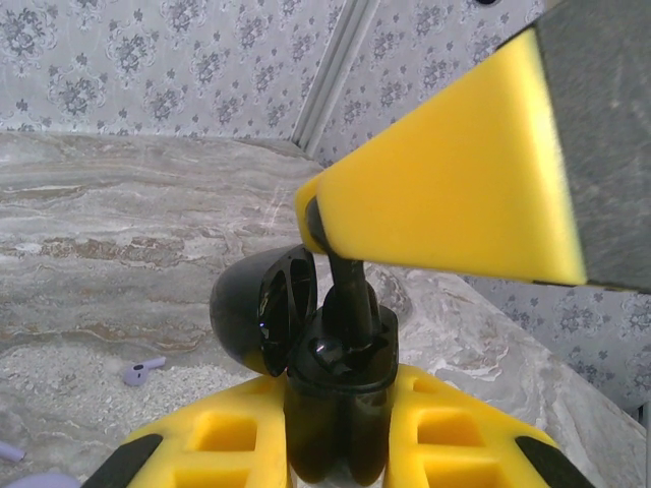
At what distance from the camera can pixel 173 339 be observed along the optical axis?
0.32 metres

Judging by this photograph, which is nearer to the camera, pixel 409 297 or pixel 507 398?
pixel 507 398

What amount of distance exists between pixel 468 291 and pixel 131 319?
1.517 ft

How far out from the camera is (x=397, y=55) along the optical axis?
0.70m

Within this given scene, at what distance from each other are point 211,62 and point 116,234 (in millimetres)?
342

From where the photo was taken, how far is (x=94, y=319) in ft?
0.99

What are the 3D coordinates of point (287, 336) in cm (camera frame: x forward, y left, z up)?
(7.2, 0.6, -1.6)

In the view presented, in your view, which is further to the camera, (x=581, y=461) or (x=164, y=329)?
(x=581, y=461)

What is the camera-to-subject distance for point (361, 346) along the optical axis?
0.07 m

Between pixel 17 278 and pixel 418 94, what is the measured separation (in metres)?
0.62

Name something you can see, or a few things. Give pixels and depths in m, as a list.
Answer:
- black earbud (347,287): 0.070 m
- open charging case (341,359): 0.069 m

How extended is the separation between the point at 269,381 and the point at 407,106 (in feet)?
2.30

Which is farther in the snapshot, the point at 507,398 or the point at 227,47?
the point at 227,47

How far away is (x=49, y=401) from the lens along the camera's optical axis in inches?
9.64

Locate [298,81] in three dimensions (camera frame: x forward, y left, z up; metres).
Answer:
(0.752, 0.047, 0.307)

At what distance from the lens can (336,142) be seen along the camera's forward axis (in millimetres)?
814

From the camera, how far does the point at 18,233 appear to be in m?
0.34

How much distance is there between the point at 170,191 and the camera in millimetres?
476
